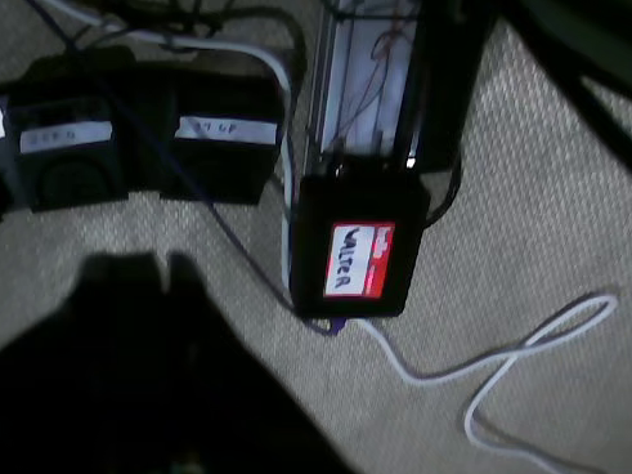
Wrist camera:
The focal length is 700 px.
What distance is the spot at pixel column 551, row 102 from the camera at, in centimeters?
74.6

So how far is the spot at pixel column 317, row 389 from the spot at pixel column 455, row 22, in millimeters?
463

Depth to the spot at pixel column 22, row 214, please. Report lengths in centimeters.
67.4

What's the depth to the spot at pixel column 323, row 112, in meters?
0.613

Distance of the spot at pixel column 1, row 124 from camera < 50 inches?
Yes.

